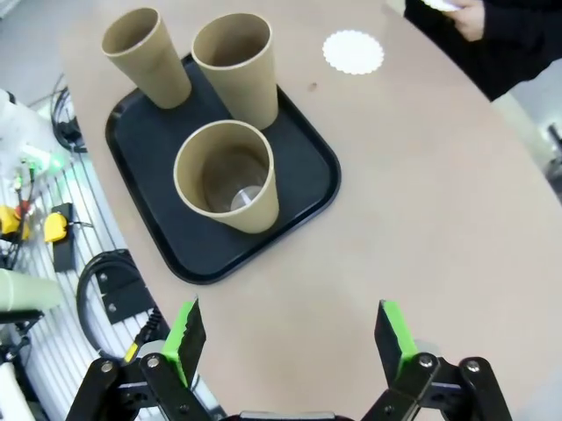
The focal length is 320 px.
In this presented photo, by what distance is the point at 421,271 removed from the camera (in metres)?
0.382

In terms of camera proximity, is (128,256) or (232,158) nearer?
(232,158)

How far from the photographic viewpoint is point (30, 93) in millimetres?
775

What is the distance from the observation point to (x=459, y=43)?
527mm

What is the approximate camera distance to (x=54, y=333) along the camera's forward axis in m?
0.555

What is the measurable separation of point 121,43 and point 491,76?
2.376 feet

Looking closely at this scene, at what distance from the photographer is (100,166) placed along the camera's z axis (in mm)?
451

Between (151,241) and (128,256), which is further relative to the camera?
(128,256)

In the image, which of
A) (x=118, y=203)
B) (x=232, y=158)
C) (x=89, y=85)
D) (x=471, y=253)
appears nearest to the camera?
(x=232, y=158)

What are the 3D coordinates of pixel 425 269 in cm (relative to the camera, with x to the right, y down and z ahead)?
(18.6, 6.3, 38.2)

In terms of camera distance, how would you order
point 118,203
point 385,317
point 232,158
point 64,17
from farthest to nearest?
point 64,17
point 118,203
point 232,158
point 385,317

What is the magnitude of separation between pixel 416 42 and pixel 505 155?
0.238m

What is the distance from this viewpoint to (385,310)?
11.9 cm

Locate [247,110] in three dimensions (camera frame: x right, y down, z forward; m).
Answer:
(-0.043, -0.136, 0.375)

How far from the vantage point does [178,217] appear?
42.1 centimetres

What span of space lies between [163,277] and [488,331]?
45.4 centimetres

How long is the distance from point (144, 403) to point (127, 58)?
0.362m

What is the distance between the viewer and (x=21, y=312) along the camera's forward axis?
0.439m

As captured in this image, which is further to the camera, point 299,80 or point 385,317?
point 299,80

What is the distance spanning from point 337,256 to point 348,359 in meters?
0.132

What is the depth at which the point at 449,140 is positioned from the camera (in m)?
0.411

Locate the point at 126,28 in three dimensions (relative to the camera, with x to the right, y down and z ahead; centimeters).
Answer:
(-20.6, -25.7, 33.4)

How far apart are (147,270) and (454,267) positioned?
0.417m
